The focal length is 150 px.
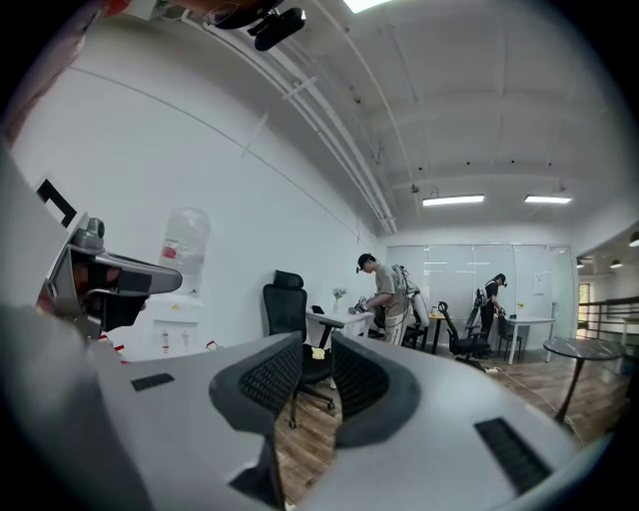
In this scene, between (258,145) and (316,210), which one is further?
(316,210)

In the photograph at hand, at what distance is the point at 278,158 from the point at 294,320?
164.0cm

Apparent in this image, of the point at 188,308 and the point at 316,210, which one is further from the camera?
the point at 316,210

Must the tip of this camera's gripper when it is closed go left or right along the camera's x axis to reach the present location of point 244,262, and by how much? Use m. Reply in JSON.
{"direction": "left", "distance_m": 0.598}

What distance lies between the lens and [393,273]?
160.1 cm

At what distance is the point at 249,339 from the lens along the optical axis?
1.15m

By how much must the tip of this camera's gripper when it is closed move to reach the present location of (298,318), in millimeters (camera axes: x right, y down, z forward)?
(-192, 520, 1263)

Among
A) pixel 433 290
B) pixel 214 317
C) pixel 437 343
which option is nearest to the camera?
pixel 214 317

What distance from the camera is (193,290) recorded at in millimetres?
724

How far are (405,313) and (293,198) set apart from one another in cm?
181.8

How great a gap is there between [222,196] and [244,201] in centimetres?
18.7

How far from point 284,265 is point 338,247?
44.27 inches

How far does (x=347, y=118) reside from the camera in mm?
1841

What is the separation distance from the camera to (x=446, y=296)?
2.76 metres

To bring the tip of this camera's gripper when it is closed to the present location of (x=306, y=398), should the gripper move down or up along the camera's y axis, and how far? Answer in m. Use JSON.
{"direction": "down", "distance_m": 1.178}

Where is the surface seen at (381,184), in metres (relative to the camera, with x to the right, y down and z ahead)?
(1.430, -1.694, 3.103)

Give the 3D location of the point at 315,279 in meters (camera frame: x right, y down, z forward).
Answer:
(-0.051, 0.270, 1.876)

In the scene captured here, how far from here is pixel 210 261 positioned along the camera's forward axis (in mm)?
935

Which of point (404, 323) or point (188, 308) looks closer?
point (188, 308)

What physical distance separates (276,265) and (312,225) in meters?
0.72

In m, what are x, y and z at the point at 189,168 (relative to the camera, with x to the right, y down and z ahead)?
(-0.896, -0.625, 0.760)

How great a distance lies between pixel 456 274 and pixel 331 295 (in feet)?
9.76

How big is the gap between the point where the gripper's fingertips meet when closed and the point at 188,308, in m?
0.86

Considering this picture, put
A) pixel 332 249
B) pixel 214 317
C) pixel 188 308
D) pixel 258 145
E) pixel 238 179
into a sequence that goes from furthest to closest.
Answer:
1. pixel 332 249
2. pixel 258 145
3. pixel 238 179
4. pixel 214 317
5. pixel 188 308

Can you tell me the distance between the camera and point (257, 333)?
1.22 meters

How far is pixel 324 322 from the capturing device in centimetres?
133.5

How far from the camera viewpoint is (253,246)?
1.21 m
